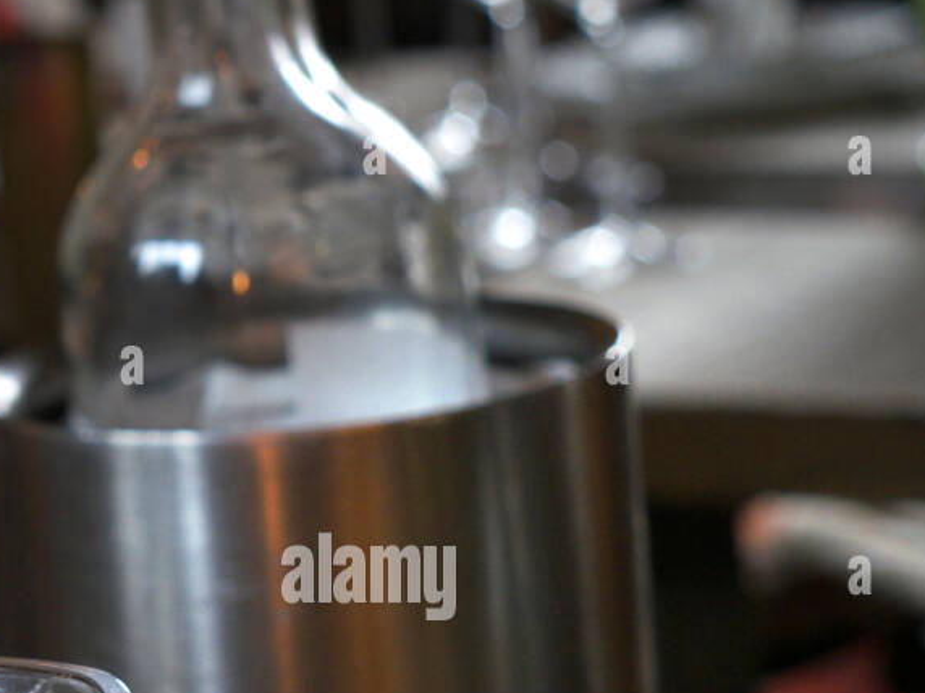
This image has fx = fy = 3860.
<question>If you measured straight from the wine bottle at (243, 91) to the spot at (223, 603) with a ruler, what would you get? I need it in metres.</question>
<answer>About 0.097 m.</answer>
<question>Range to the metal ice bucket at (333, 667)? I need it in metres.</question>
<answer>0.594 m or so.</answer>
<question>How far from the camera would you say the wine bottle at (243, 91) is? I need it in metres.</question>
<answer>I'd say 0.649 m.</answer>
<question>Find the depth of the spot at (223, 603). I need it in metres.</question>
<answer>Its depth is about 0.596 m.</answer>
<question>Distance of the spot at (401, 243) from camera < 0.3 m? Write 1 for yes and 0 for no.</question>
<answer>0</answer>
